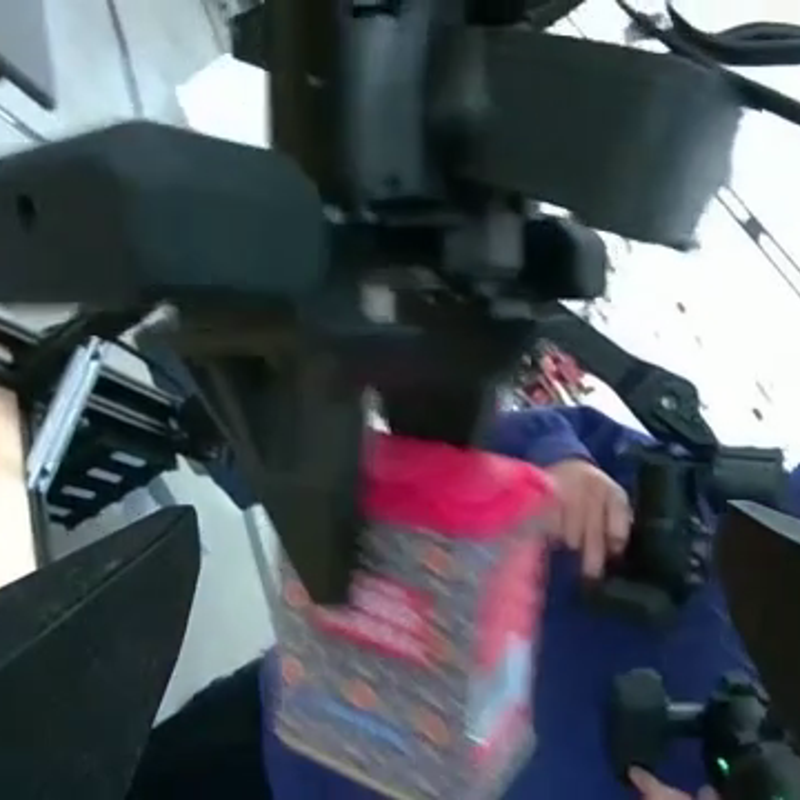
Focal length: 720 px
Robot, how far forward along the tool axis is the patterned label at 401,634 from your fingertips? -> It's 43 mm.
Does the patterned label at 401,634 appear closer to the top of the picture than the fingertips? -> No.
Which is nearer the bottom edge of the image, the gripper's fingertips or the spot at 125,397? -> The gripper's fingertips are closer to the bottom edge than the spot at 125,397.
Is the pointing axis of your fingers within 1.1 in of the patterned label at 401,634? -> no
